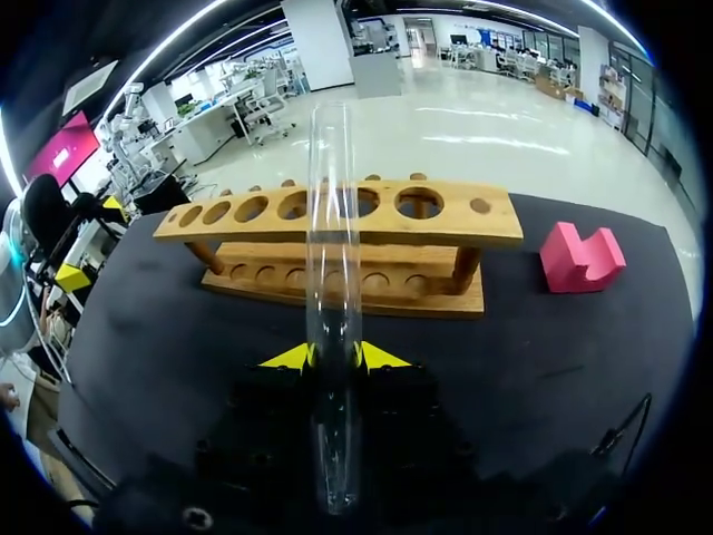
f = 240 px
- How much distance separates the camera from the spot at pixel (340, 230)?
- Roughly 0.093 m
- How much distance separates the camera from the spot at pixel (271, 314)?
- Roughly 0.177 m
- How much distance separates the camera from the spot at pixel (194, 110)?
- Roughly 2.741 m
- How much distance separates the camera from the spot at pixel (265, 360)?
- Roughly 0.154 m
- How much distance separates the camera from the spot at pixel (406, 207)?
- Roughly 0.110 m
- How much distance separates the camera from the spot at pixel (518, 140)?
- Roughly 1.653 m
